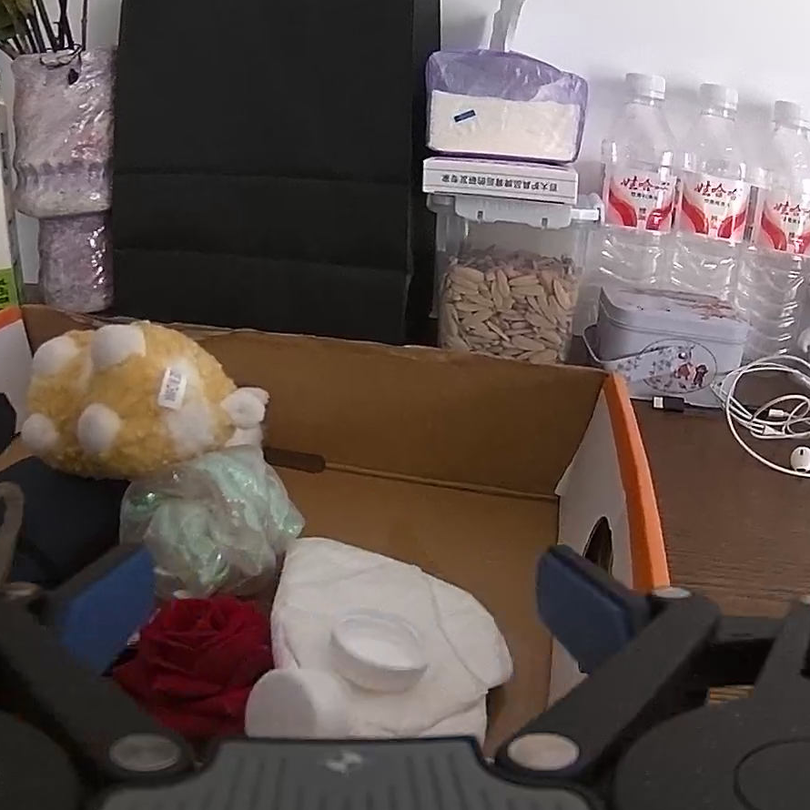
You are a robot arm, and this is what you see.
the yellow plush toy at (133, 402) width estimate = 54 mm.
